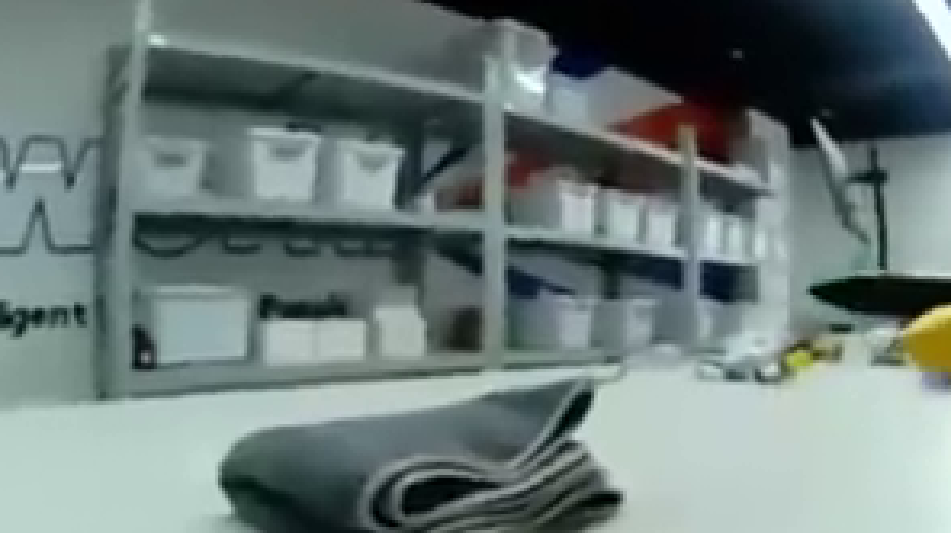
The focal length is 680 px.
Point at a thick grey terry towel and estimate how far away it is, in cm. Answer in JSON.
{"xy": [419, 499], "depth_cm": 30.3}
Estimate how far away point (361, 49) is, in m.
3.08
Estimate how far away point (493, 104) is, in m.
2.76
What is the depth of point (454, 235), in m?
3.40
